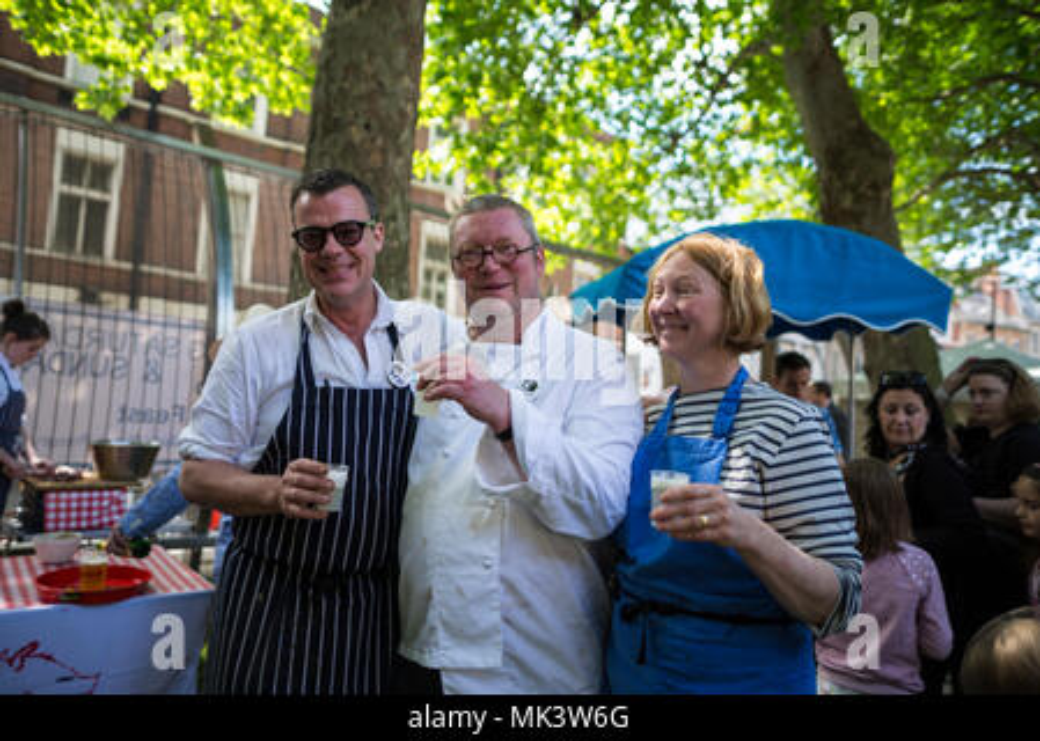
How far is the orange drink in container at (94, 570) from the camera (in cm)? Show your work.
Endpoints: (94, 548), (94, 591)
True span: about 15.5 cm
Span in pixels = 591 - 548 = 43 px
Focal length: about 690 px
Depth = focal length * true span / span in pixels = 690 * 15.5 / 43 = 248.7 cm
